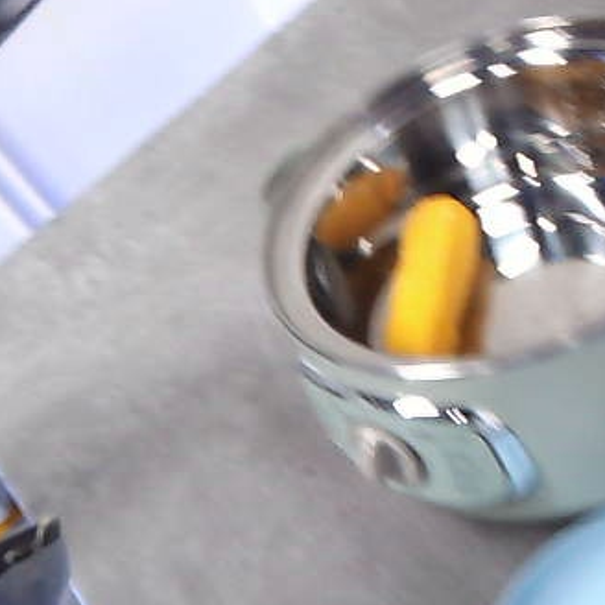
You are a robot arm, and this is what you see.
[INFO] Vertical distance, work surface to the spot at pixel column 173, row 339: 0 mm
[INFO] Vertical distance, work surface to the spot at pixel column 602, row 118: 103 mm
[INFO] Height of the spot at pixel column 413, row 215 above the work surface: 87 mm
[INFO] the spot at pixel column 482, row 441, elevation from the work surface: 101 mm
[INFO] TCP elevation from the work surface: 267 mm
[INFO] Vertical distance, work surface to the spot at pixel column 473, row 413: 111 mm
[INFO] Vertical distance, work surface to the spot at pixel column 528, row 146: 94 mm
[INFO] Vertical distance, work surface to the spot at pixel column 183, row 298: 0 mm
